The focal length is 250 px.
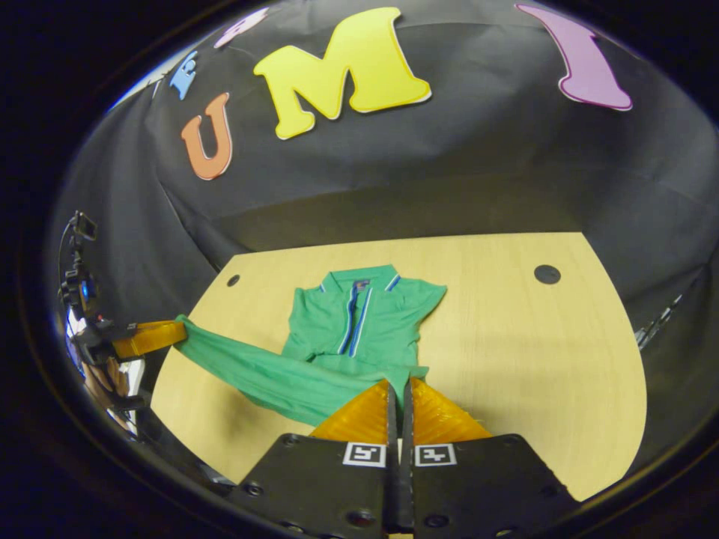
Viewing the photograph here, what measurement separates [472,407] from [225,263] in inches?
41.63

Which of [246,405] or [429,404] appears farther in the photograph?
[246,405]

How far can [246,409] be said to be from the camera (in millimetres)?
328

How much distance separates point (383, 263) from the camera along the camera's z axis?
0.533 meters

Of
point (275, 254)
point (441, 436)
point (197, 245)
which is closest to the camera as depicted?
point (441, 436)

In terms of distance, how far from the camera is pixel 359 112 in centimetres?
34.9

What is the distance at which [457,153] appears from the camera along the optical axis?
34.7 cm

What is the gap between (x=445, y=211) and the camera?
467 millimetres

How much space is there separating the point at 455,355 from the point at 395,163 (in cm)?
38.8

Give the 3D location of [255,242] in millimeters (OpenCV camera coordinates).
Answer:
(-357, -105, 765)

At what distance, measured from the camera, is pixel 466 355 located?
0.302 meters

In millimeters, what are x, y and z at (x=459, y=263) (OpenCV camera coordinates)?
(201, -16, 457)

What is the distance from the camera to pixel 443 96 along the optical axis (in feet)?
0.891

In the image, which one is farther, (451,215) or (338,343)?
(451,215)

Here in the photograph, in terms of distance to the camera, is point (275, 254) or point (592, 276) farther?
point (275, 254)

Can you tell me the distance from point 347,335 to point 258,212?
1.600ft

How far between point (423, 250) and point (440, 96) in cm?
37.0

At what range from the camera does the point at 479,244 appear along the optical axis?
0.482 metres

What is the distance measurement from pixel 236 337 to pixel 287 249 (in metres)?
0.355

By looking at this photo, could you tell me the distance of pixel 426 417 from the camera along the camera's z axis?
88mm

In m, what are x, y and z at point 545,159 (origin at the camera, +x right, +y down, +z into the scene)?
(0.308, -0.225, 0.282)

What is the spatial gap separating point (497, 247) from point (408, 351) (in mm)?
322

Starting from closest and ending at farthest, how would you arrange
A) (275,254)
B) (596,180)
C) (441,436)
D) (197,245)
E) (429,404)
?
1. (441,436)
2. (429,404)
3. (596,180)
4. (275,254)
5. (197,245)
